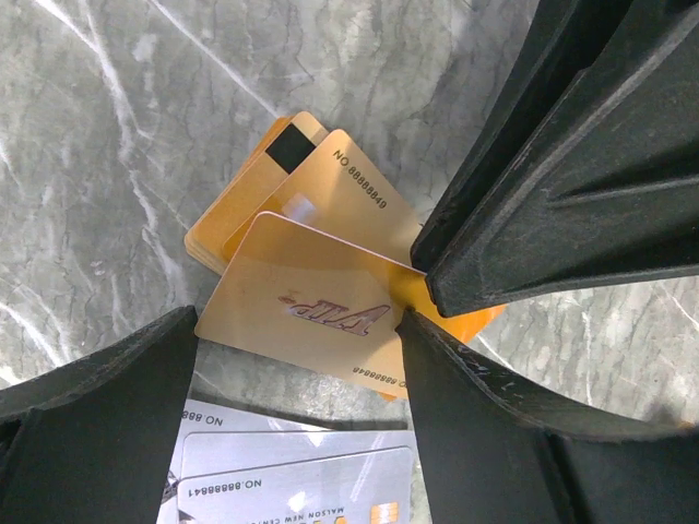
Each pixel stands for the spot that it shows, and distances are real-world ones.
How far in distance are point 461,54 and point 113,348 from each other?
0.483 ft

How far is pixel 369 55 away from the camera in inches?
6.22

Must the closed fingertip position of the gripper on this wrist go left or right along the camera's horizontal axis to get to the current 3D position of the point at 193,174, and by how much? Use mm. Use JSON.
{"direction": "left", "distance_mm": 32}

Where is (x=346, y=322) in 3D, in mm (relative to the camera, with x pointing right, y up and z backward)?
(-1, -19, -145)

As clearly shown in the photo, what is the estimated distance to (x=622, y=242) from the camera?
12.0cm

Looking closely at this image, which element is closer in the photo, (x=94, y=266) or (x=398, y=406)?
(x=94, y=266)

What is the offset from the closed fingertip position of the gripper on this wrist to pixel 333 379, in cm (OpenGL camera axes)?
(1.0, -2.4, -2.2)

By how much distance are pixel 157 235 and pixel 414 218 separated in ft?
0.278

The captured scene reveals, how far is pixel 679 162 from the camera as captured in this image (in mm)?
109

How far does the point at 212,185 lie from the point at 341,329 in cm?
6.1

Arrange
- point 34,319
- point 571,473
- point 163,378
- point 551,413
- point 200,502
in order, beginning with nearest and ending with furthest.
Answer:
point 571,473 < point 551,413 < point 163,378 < point 34,319 < point 200,502

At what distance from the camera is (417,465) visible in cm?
18.8

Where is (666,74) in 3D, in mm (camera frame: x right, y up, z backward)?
(64, 38, -99)

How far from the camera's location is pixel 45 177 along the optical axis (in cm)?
13.0

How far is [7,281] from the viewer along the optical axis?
0.130 meters

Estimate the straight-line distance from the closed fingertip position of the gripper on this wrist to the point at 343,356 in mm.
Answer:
19

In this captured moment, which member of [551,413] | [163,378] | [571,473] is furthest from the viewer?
[163,378]

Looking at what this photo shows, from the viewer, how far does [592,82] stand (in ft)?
0.335

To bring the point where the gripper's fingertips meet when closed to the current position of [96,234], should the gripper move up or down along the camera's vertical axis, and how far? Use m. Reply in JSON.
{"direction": "up", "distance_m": 0.027}

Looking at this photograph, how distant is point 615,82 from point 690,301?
174 mm

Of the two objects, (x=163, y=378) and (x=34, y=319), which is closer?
(x=163, y=378)

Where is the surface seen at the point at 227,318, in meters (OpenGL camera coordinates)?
(-0.036, -0.017, -0.138)

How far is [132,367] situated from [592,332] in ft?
0.617

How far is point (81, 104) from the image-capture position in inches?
5.15

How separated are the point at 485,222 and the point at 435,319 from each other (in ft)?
0.148

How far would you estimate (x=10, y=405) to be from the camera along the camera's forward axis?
0.223 feet

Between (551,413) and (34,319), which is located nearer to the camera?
(551,413)
